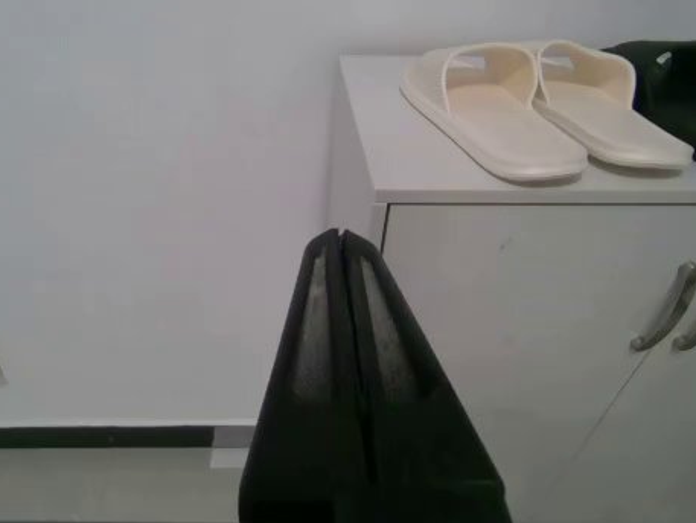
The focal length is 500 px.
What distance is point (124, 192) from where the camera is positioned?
0.638 meters

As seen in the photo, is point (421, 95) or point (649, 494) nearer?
point (421, 95)

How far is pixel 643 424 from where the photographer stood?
57.4cm

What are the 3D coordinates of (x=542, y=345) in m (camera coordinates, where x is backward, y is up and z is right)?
(-0.459, -0.075, 0.173)

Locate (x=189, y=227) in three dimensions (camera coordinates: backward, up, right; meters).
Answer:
(-0.684, 0.047, -0.227)

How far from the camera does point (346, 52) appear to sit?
1.894 feet

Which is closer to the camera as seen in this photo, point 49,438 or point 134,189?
point 134,189

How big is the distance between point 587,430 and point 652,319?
0.586 feet

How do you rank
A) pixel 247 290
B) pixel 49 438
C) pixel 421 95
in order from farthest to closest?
pixel 49 438, pixel 247 290, pixel 421 95

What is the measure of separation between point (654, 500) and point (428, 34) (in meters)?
0.695

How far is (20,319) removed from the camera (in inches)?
29.40

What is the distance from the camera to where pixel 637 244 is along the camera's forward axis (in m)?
0.396

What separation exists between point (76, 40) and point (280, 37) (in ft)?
0.748

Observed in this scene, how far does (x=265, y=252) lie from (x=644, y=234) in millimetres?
481

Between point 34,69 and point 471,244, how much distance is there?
52.1 centimetres

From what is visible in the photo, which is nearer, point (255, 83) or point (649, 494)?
point (255, 83)

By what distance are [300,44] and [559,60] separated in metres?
0.275

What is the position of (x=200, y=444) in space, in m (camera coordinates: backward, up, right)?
(-0.998, -0.383, -0.310)

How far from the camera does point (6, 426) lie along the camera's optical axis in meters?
0.907

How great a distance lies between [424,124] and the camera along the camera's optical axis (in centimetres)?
42.1

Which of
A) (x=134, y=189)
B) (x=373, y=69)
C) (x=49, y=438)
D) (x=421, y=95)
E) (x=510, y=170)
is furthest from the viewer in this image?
(x=49, y=438)

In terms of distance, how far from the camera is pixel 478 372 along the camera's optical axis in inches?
18.67

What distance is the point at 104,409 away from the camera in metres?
0.913
